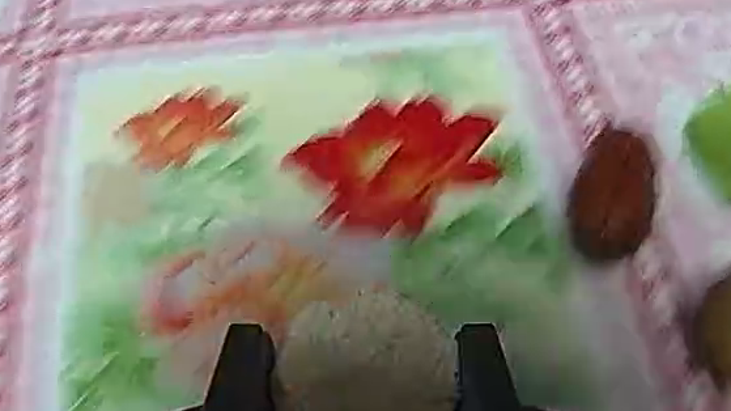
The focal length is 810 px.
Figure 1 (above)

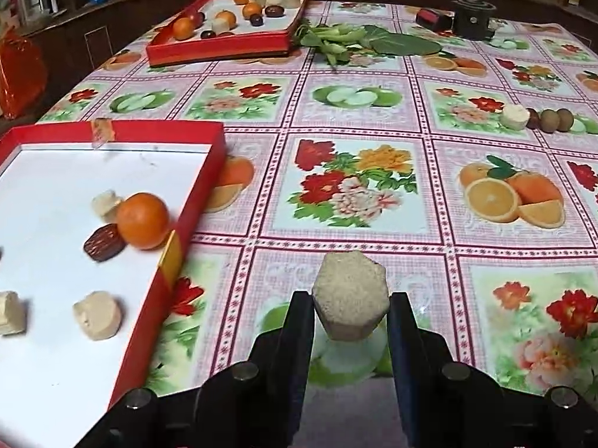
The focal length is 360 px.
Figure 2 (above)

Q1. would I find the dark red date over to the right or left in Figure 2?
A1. left

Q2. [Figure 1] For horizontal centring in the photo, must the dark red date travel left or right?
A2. left

